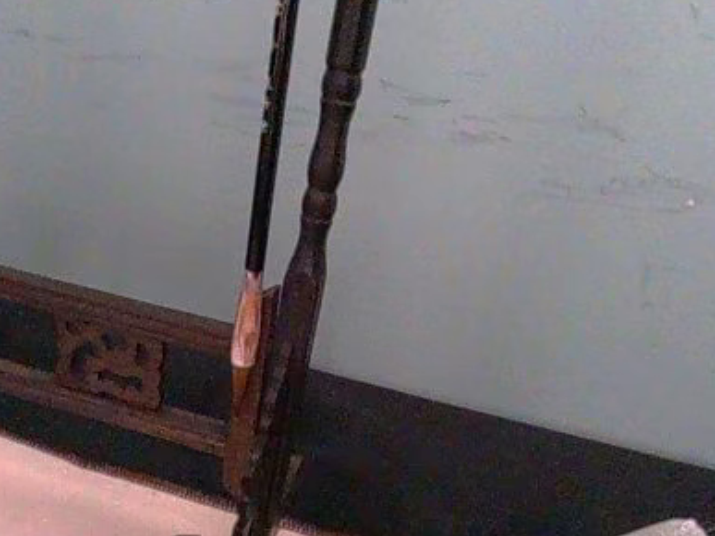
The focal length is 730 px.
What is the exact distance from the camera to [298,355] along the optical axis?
0.27 meters

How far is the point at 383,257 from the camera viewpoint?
1.470 ft

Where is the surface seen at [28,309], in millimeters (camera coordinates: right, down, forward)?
(-141, 18, 304)

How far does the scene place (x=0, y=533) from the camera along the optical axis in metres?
0.29

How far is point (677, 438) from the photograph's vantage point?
449 millimetres

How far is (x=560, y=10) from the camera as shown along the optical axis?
0.38 meters

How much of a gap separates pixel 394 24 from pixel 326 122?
18.0 centimetres

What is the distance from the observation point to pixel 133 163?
1.512 ft

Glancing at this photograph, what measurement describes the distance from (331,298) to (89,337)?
0.20 metres

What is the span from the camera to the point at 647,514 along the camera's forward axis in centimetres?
39.0

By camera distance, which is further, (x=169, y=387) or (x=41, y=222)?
(x=41, y=222)

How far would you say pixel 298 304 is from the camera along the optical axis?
0.867ft

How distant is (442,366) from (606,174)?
0.494 ft

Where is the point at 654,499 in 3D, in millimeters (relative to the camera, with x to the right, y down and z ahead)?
(166, 130, 404)

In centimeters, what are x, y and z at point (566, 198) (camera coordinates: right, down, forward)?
(11.5, -3.8, 41.5)

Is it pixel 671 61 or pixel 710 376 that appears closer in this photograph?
pixel 671 61

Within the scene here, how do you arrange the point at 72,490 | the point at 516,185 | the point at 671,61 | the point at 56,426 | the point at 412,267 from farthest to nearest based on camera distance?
the point at 412,267, the point at 516,185, the point at 671,61, the point at 56,426, the point at 72,490

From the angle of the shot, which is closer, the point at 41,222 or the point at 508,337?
the point at 508,337

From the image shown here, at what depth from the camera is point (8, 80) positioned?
45.9 cm

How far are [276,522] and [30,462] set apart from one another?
0.12 meters

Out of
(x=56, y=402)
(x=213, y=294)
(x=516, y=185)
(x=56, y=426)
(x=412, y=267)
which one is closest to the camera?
(x=56, y=402)

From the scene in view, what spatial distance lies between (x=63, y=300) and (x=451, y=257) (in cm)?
23.1

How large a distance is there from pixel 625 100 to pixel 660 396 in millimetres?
177
